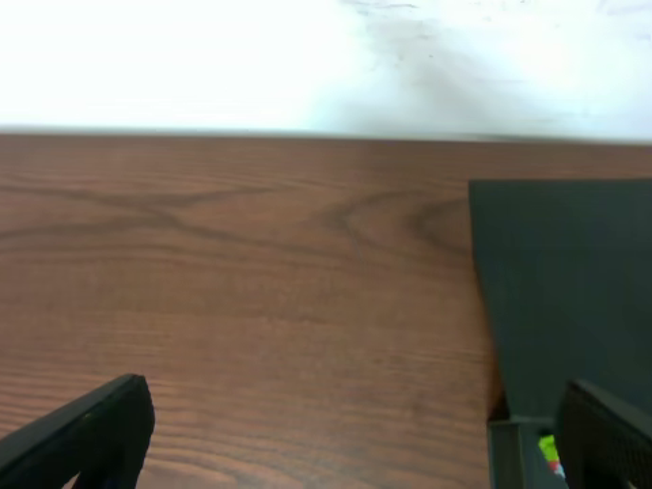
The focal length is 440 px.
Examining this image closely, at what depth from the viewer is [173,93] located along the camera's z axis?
1.663 ft

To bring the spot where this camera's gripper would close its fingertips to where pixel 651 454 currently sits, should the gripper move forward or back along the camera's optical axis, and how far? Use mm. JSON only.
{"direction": "back", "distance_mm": 32}

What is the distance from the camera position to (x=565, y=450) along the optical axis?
0.088 meters

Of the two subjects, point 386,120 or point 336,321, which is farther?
point 386,120

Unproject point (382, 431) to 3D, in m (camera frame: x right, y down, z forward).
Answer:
(0.050, 0.164, 0.384)

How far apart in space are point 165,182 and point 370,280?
0.849 feet

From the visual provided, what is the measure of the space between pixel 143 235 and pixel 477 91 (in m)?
0.385

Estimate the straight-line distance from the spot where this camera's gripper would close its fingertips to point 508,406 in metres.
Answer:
0.261

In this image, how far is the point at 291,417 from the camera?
1.306ft

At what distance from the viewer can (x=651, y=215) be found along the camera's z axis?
0.425 meters

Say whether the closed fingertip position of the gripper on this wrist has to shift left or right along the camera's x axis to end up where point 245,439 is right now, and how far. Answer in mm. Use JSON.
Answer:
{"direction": "left", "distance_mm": 76}

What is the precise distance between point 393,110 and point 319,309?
0.763ft

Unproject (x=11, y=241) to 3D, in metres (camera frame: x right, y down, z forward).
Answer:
(-0.347, -0.004, 0.503)

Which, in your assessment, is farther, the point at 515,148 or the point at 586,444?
the point at 515,148

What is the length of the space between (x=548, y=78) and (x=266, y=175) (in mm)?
305

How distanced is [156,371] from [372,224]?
255mm

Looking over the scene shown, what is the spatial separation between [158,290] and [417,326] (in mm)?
264

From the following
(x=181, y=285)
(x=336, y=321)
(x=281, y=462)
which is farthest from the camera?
(x=181, y=285)

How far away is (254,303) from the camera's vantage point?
442 millimetres

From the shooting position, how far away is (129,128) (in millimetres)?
574

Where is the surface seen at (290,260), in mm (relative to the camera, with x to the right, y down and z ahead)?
(-36, 16, 455)

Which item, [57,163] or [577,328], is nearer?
[577,328]

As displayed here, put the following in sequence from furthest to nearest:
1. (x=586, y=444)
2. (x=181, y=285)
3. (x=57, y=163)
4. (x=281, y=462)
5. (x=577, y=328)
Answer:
1. (x=57, y=163)
2. (x=181, y=285)
3. (x=281, y=462)
4. (x=577, y=328)
5. (x=586, y=444)

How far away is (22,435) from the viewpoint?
0.068 metres

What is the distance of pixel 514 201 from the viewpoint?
448 millimetres

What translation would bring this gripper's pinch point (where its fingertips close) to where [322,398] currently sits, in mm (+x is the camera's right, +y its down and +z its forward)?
(-7, 106, 305)

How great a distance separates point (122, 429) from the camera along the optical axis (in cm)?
8.7
